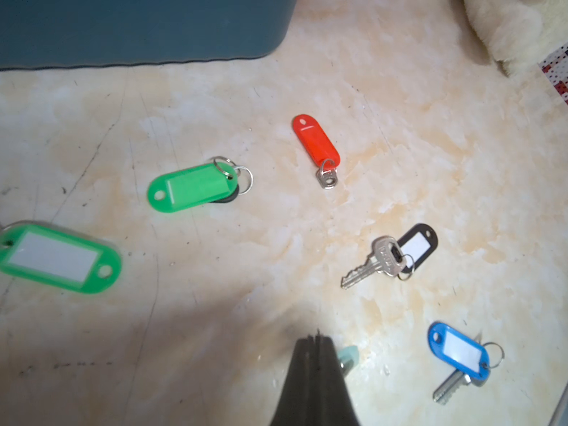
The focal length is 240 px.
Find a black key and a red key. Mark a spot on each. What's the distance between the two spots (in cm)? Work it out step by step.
Black key: at (415, 245), depth ≈ 18.8 cm
Red key: at (317, 140), depth ≈ 18.5 cm
Difference in the image plane ≈ 10.7 cm
Depth difference = 18.8 − 18.5 = 0.3 cm
Distance = √(difference in the image plane² + depth difference²) = √(10.7² + 0.3²) = 10.7 cm
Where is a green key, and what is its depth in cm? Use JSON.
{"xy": [194, 186], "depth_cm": 14.0}
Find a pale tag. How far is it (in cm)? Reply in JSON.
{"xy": [349, 356], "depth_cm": 14.6}
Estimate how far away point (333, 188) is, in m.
0.180
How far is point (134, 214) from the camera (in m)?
0.132
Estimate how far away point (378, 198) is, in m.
0.191
